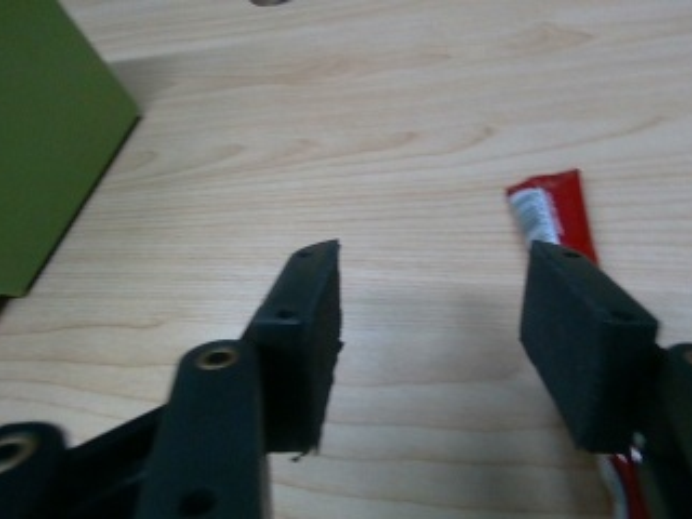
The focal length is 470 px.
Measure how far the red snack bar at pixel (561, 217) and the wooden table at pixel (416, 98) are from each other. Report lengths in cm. About 10.6 cm.
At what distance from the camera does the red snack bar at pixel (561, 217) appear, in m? About 0.141 m.
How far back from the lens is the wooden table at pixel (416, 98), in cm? About 21.9 cm.
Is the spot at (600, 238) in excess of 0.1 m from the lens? Yes.
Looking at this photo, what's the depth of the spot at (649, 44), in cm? About 19.9 cm.
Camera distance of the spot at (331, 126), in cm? About 22.4 cm.
